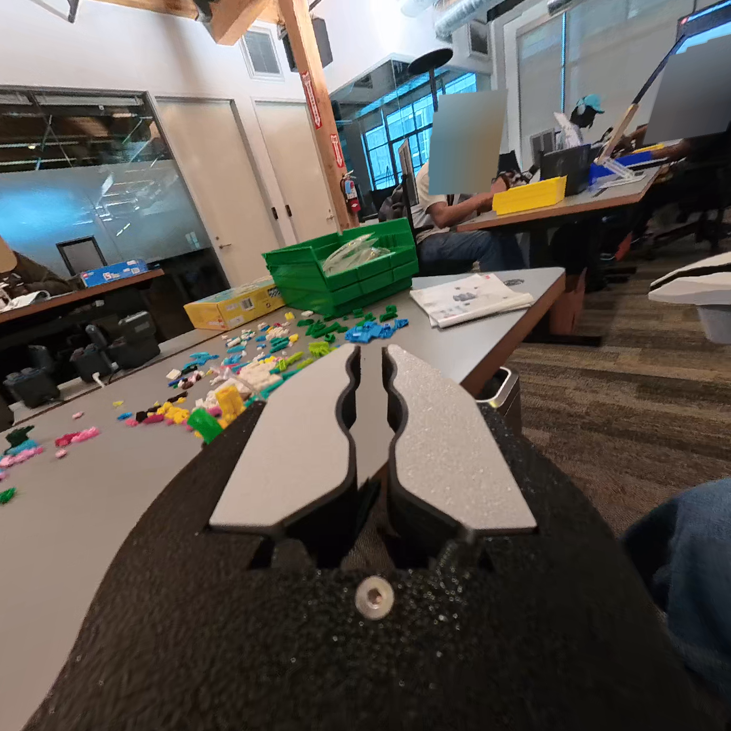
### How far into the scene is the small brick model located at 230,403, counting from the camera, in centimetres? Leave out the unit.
25.6

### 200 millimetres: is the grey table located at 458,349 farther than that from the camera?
Yes

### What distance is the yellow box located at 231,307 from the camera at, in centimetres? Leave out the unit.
72.1

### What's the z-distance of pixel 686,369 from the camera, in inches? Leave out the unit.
51.0

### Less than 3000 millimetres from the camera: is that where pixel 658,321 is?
Yes

